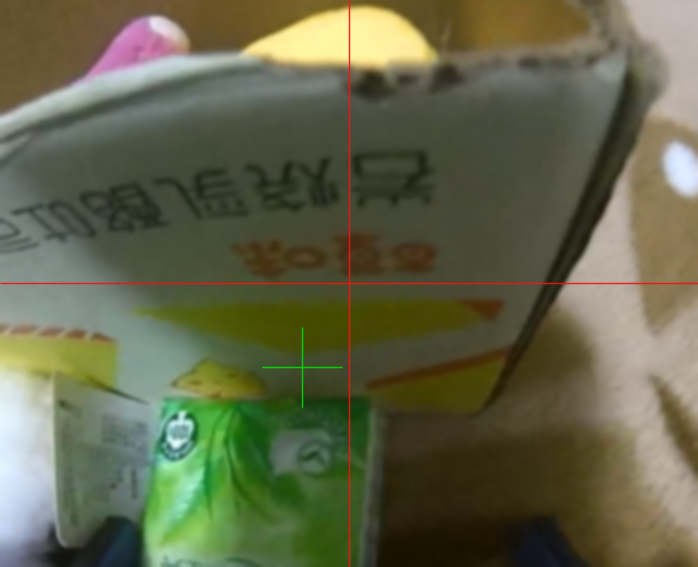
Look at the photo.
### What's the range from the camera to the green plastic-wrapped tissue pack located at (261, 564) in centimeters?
roughly 8.8 cm

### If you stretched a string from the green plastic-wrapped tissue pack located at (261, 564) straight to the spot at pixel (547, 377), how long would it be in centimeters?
roughly 8.8 cm

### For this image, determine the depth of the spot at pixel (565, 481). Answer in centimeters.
roughly 11.6 cm

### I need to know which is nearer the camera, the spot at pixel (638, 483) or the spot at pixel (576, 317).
the spot at pixel (638, 483)

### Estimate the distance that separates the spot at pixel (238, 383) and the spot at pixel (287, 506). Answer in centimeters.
roughly 2.8 cm

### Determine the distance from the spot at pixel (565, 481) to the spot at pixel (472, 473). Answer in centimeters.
roughly 2.5 cm

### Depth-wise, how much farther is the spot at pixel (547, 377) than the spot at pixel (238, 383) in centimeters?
roughly 2.5 cm

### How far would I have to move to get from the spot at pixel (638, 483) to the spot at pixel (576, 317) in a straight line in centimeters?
roughly 5.0 cm

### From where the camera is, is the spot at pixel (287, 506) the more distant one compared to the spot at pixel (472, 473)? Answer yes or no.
no

